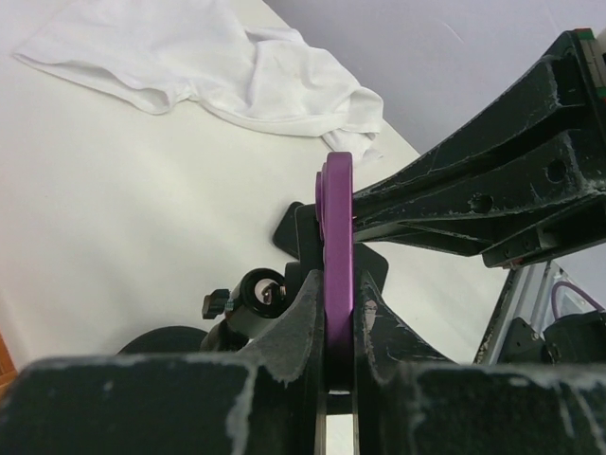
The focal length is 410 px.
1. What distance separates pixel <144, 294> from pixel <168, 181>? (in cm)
13.0 centimetres
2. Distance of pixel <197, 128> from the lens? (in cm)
50.6 centimetres
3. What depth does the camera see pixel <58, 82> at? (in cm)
45.6 centimetres
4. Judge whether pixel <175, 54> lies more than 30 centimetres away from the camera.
Yes
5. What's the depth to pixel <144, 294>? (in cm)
37.5 centimetres
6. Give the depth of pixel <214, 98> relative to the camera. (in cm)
52.6 centimetres
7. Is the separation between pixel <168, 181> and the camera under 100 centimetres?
Yes
